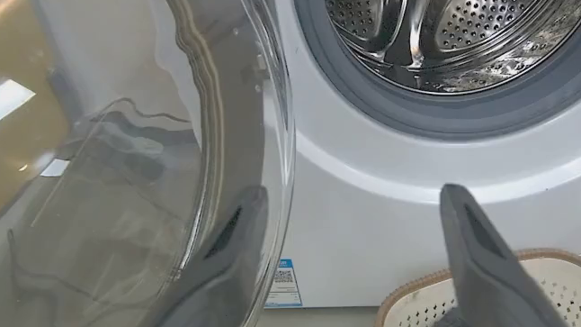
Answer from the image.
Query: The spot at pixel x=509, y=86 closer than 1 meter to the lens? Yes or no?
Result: Yes
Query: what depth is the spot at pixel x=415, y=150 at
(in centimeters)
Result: 48.8 centimeters.
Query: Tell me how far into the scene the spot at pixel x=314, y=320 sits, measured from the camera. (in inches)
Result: The camera is 26.9 inches from the spot at pixel x=314, y=320.
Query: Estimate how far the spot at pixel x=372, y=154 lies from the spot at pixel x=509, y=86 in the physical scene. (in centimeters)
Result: It comes to 16.7 centimeters.
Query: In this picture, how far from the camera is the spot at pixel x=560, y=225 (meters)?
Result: Around 0.496 meters.
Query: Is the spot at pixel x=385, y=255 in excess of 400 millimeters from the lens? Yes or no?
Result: Yes
